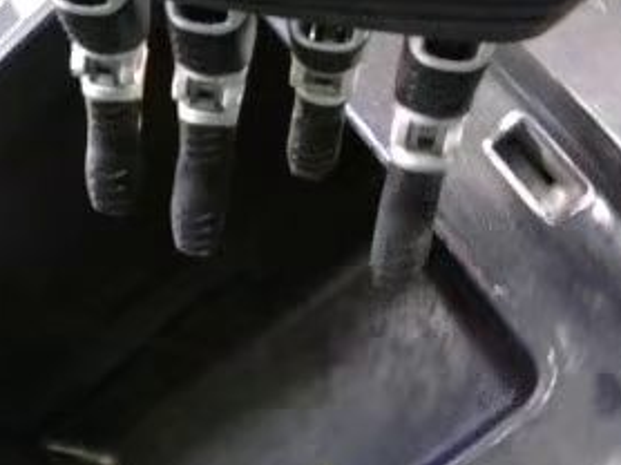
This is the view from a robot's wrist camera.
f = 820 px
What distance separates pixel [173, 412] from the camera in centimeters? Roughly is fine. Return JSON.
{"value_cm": 52}
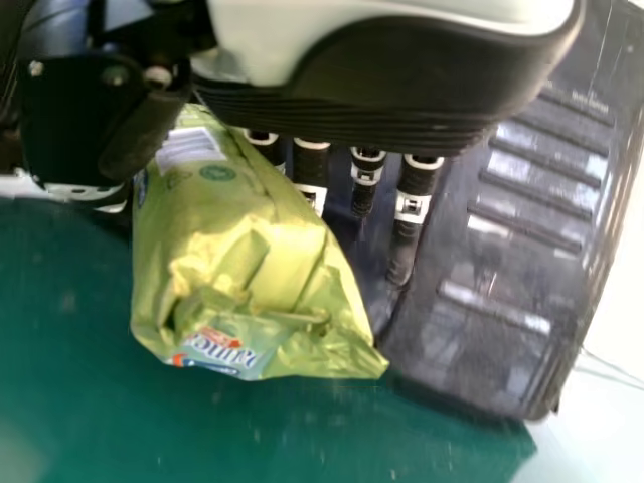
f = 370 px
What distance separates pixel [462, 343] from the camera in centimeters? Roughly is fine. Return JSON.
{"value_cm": 17}
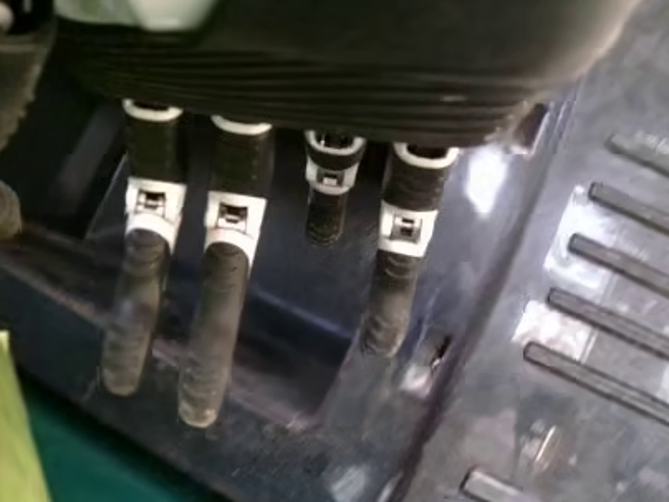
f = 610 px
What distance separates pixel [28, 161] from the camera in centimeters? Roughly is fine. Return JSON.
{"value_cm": 43}
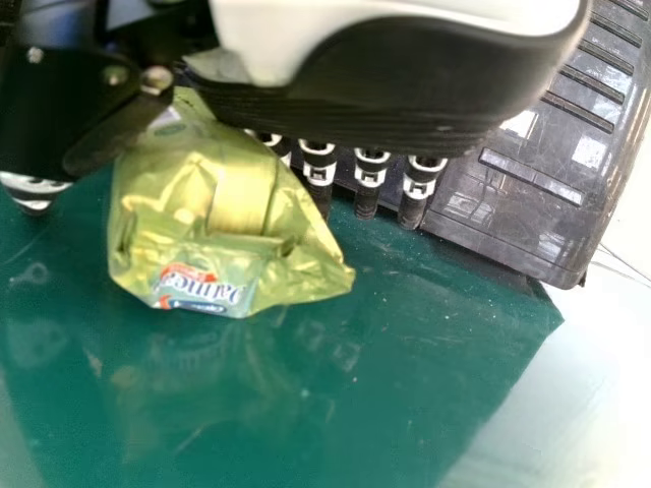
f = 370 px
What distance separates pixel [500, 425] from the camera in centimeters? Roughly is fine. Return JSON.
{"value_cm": 9}
